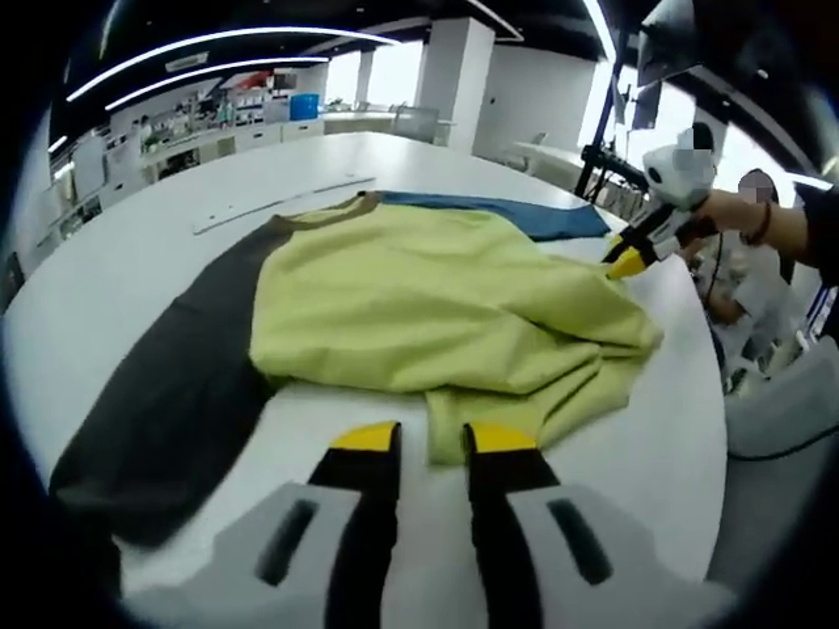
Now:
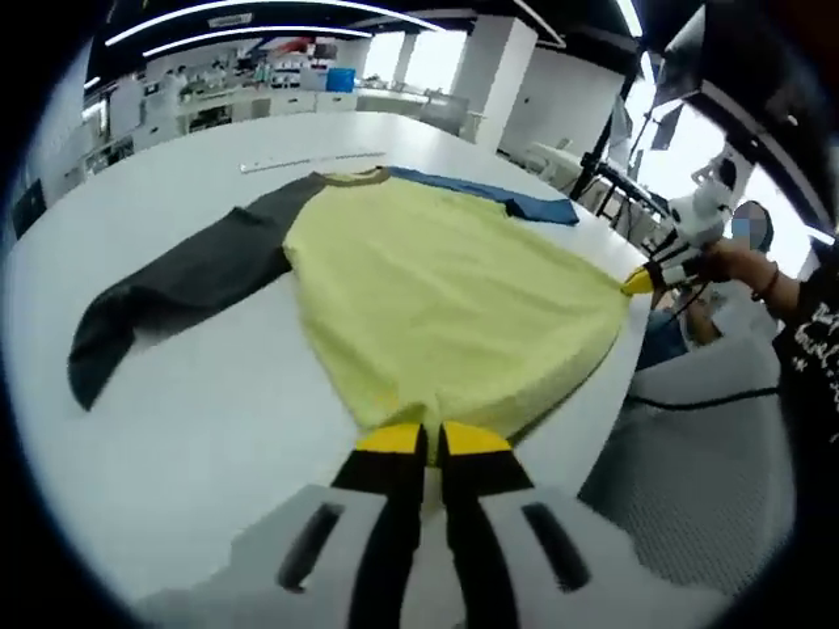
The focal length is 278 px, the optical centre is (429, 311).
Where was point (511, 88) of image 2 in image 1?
[476, 90]
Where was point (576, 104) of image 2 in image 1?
[542, 96]
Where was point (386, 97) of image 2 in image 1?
[352, 119]
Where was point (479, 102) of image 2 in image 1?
[446, 110]
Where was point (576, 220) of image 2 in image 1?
[607, 230]
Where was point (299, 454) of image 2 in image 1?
out of view
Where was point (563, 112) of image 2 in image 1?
[531, 106]
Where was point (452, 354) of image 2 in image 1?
hidden
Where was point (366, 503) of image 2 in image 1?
on the gripper
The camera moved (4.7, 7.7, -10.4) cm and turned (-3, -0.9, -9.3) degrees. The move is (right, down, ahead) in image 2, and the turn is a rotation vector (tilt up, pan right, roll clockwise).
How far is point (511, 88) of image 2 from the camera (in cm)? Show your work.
Match in image 1: (476, 90)
Lens distortion: too large to triangulate
Depth by eye ≈ 299.2 cm
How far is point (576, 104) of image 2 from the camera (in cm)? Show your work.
Match in image 1: (542, 96)
Lens distortion: too large to triangulate
Depth by eye ≈ 295.0 cm
